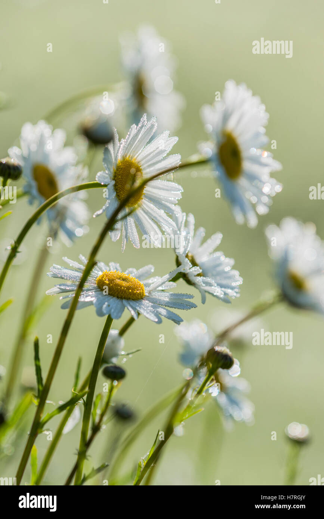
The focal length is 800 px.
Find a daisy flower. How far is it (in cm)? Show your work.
Location: (122, 291)
Endpoints: (47, 274), (196, 305)
Apparent size = √((196 − 47)² + (305 − 274)²) = 152 px
Actual size ≈ 4.5 cm
Distance from the camera = focal length × actual size / apparent size = 800 × 4.5 / 152 = 23.7 cm
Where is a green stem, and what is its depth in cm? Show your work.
Location: (73, 309)
Endpoints: (18, 483), (161, 171)
Apparent size = √((161 − 18)² + (483 − 171)²) = 343 px
Actual size ≈ 9.5 cm
Distance from the camera = focal length × actual size / apparent size = 800 × 9.5 / 343 = 22.2 cm
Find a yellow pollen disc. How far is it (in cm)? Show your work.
Location: (127, 180)
Endpoints: (125, 158), (130, 206)
Apparent size = √((130 − 125)² + (206 − 158)²) = 48 px
Actual size ≈ 1.5 cm
Distance from the camera = focal length × actual size / apparent size = 800 × 1.5 / 48 = 25.0 cm
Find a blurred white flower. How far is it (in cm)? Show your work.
Location: (241, 152)
Endpoints: (227, 81), (254, 226)
Apparent size = √((254 − 227)² + (226 − 81)²) = 147 px
Actual size ≈ 4.7 cm
Distance from the camera = focal length × actual size / apparent size = 800 × 4.7 / 147 = 25.6 cm
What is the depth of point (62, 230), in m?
0.330
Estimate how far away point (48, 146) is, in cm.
32.9
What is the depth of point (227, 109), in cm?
25.2
